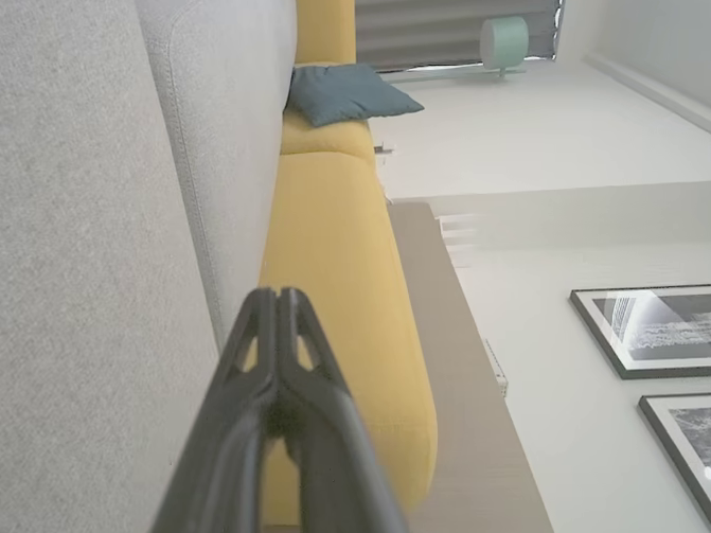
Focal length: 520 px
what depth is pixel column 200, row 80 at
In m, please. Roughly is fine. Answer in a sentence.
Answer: Seen from the camera, pixel column 200, row 80 lies at a depth of 0.62 meters.
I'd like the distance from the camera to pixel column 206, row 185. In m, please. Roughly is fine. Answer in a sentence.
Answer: The scene depth at pixel column 206, row 185 is 0.65 meters.
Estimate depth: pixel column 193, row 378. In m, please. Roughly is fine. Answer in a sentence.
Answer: The z-distance from the camera to pixel column 193, row 378 is 0.41 meters.
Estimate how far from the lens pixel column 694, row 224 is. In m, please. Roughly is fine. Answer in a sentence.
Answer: The z-distance from the camera to pixel column 694, row 224 is 2.29 meters.
